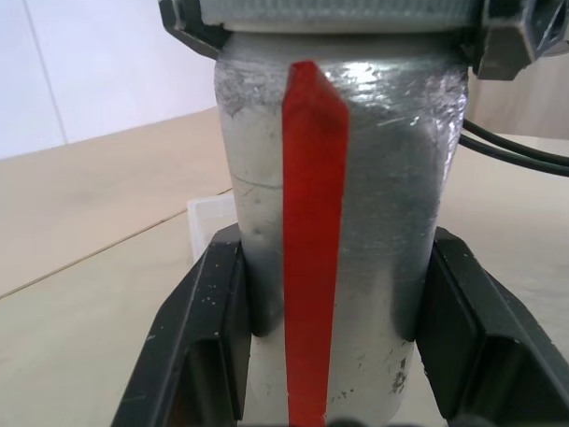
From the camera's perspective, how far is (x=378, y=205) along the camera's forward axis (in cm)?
6.1

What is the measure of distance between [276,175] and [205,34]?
0.029m

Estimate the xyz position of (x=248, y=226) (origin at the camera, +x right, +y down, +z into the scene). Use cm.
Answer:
(-0.7, 0.3, 7.1)

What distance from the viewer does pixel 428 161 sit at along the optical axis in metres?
0.061

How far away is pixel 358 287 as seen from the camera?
0.067m

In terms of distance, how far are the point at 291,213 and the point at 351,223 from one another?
1.0 centimetres

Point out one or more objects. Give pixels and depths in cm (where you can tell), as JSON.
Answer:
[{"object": "jar", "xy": [384, 220], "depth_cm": 6.2}, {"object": "clear plastic box", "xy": [204, 225]}]

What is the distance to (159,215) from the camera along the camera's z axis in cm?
36.7

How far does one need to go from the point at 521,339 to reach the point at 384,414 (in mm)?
45

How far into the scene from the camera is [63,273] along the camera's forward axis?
28.4 centimetres

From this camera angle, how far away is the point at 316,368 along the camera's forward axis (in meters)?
0.077

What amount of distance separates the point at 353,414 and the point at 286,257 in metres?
0.047

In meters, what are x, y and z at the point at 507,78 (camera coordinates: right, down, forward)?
(0.039, -0.023, 0.062)

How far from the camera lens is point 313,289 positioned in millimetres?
68

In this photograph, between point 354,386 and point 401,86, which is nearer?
point 401,86

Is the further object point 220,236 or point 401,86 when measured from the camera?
point 220,236

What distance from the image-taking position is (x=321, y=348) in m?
0.075
